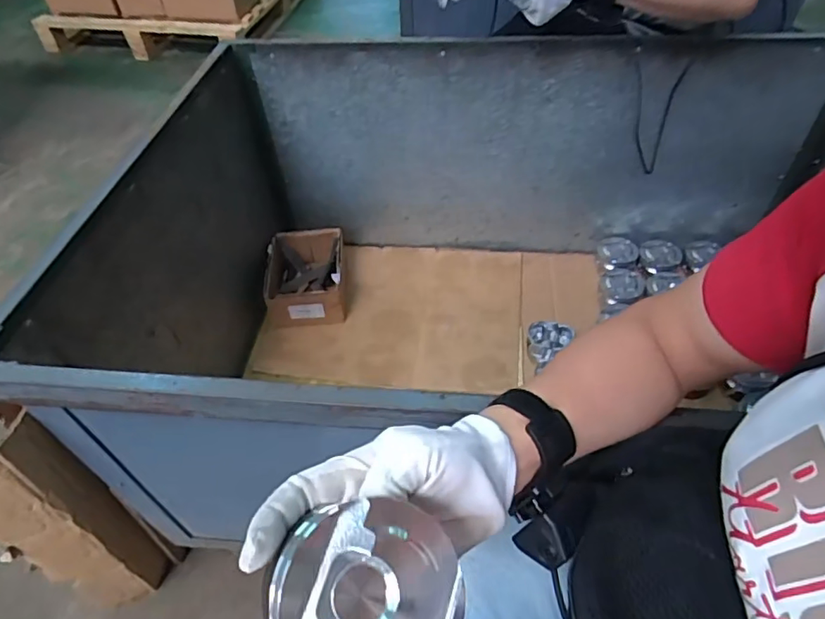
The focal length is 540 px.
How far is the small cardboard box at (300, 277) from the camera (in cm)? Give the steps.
Edge pixels: (305, 230), (305, 325)
Actual size ≈ 20.2 cm
Size in the image = 325 − 230 = 95 px
Distance from the camera = focal length × actual size / size in the image = 540 × 20.2 / 95 = 114.8 cm
